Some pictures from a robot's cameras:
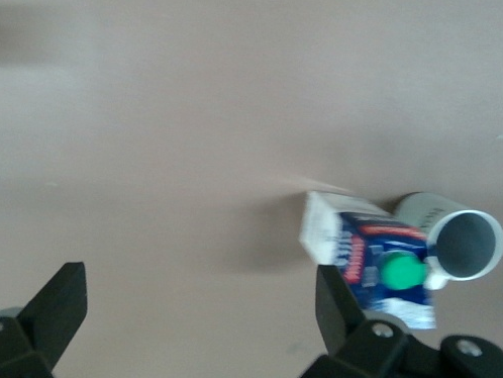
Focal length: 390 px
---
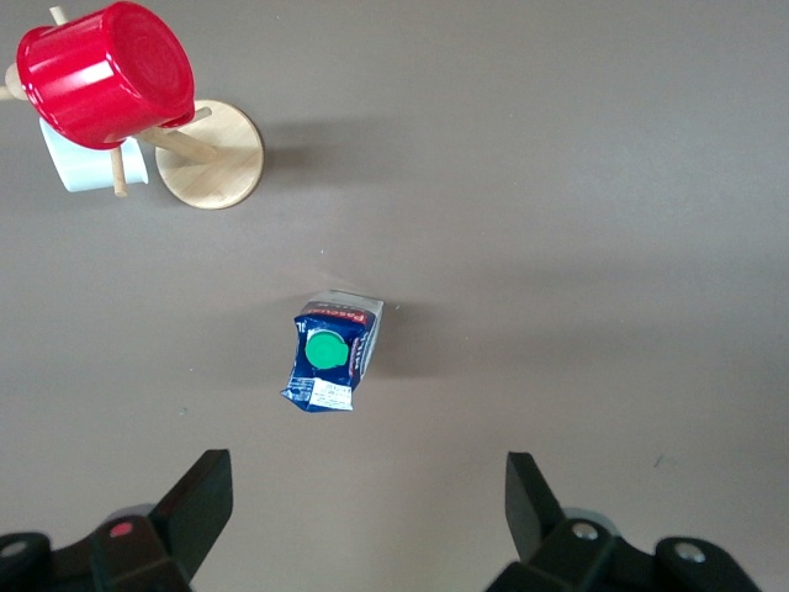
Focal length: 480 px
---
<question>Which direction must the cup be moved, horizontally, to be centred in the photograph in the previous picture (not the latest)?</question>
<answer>Left</answer>
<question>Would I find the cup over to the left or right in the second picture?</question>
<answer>Left</answer>
